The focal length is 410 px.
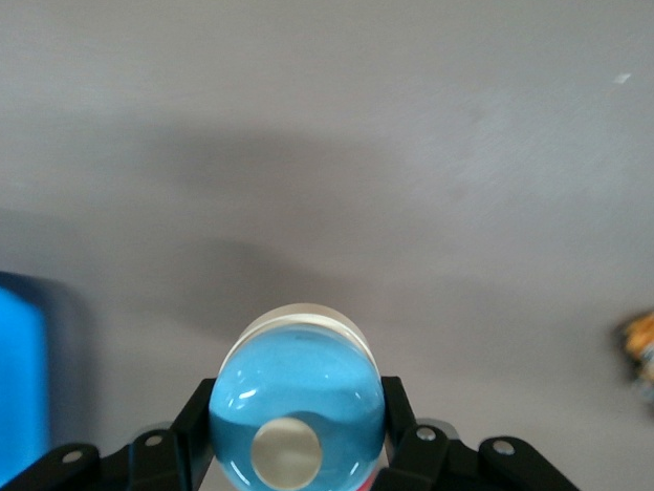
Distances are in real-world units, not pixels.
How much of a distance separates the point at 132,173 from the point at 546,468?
0.847 feet

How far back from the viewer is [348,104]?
0.237 m

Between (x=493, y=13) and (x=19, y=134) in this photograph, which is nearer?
(x=493, y=13)

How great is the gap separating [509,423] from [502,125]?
19.5 cm

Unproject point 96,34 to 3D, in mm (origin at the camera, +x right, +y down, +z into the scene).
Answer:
(-137, -126, 240)

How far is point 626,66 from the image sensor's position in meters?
0.221

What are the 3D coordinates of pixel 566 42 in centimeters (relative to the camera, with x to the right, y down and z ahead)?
(13.2, -11.2, 22.1)

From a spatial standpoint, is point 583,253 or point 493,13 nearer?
point 493,13

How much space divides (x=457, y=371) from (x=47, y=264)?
0.286m

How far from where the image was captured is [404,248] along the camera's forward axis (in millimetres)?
253

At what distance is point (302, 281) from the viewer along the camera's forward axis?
26.3cm

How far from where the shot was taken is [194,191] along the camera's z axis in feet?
0.840

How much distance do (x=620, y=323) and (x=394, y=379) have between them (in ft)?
0.619

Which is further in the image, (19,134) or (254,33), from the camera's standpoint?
(19,134)

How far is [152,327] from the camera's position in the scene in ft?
0.914

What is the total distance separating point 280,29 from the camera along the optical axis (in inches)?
9.12

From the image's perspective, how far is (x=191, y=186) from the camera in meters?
0.255
